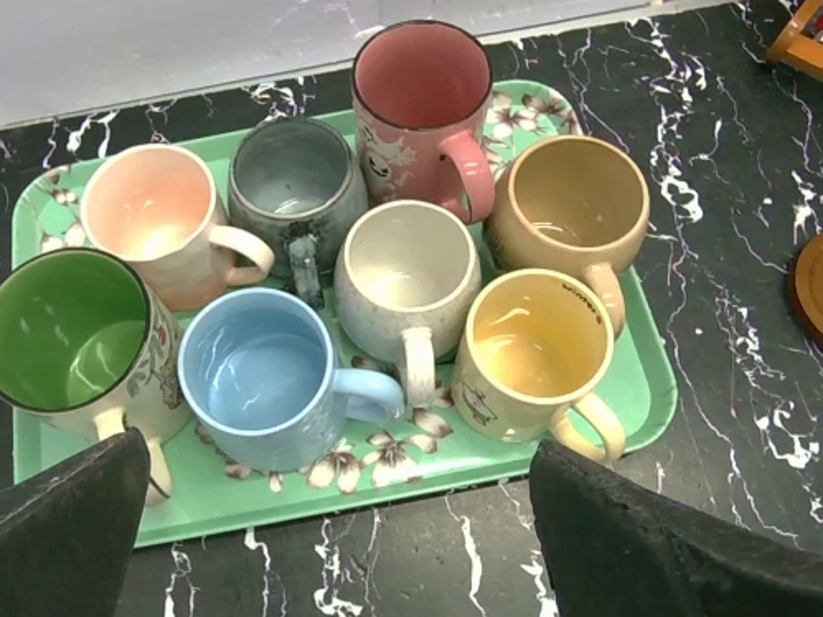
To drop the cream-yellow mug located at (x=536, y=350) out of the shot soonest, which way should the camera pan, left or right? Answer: left
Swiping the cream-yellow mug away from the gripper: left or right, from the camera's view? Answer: right
